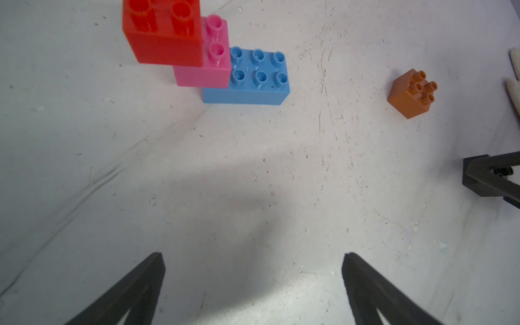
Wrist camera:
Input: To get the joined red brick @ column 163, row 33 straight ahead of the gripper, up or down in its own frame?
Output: up
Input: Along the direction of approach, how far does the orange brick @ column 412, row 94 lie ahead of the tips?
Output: 12.3 cm
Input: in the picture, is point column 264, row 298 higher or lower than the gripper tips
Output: lower
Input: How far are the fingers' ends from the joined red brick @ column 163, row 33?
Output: 11.0 cm
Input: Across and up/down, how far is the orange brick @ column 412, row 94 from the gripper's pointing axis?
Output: 15.3 cm right, 6.2 cm up
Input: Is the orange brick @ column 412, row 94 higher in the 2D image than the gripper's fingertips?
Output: yes
